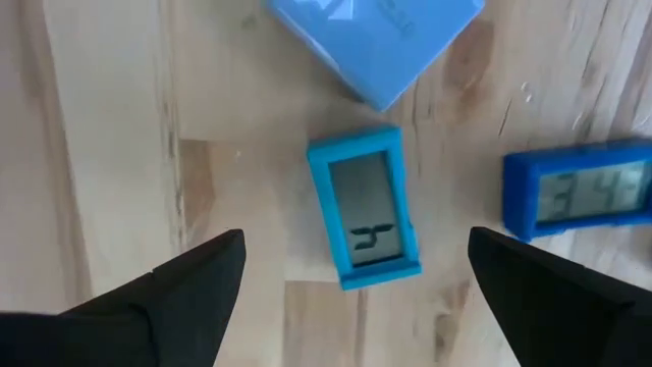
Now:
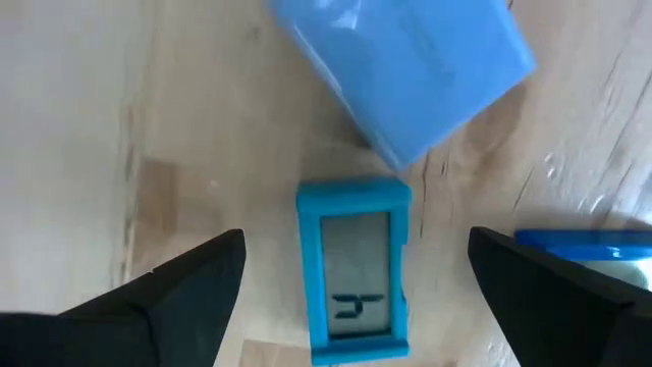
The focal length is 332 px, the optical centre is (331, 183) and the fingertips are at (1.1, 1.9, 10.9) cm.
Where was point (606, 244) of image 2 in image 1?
[591, 155]
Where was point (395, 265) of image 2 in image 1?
[399, 197]
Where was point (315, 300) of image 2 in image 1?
[336, 236]
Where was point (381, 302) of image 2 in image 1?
[392, 230]
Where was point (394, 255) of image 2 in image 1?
[396, 188]
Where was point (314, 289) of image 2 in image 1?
[333, 226]
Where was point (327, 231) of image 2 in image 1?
[335, 174]
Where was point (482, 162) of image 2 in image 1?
[463, 98]
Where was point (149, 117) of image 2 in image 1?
[179, 105]
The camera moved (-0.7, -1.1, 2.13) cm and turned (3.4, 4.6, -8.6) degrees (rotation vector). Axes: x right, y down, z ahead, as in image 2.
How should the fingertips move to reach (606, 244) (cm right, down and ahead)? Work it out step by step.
In image 1: (591, 155)
Lens distortion: small
Without the rotation = (591, 155) rotated by (-3.4, -4.6, 8.6) degrees = (550, 211)
Parallax in x = 550 - 606 = -56 px
Pixels from centre = 550 - 331 = 219 px
Depth = (focal length × move right - pixels from centre × move ahead) / parallax = (332 × (-0.7) - 219 × 2.13) / (-56) = (-232.4 - 466.47) / (-56) = -698.87 / (-56) = 12.5 cm
Right of the camera = (x - centre x) × depth / focal length = (606 - 331) × 12.5 / 332 = 10.4 cm
Down from the camera = (y - centre y) × depth / focal length = (244 - 183) × 12.5 / 332 = 2.3 cm
Offset = (right, down, depth) - fingertips = (10.4, 2.3, 12.5) - (1.1, 1.9, 10.9) = (9.3, 0.4, 1.6) cm
If I closed now, would that point be between the fingertips? no
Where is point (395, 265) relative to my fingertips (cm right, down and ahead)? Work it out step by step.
In image 1: (399, 197)
Lens distortion: small
Without the rotation = (399, 197) rotated by (-3.4, -4.6, 8.6) degrees = (368, 224)
Parallax in y = 224 - 265 = -41 px
Pixels from centre = 224 - 183 = 41 px
Depth = (focal length × move down - pixels from centre × move ahead) / parallax = (332 × (-1.1) - 41 × 2.13) / (-41) = (-365.2 - 87.33) / (-41) = -452.53 / (-41) = 11.0 cm
Right of the camera = (x - centre x) × depth / focal length = (395 - 331) × 11.0 / 332 = 2.1 cm
Down from the camera = (y - centre y) × depth / focal length = (265 - 183) × 11.0 / 332 = 2.7 cm
Offset = (right, down, depth) - fingertips = (2.1, 2.7, 11.0) - (1.1, 1.9, 10.9) = (1.0, 0.8, 0.1) cm
If I closed now, would that point be between the fingertips? yes
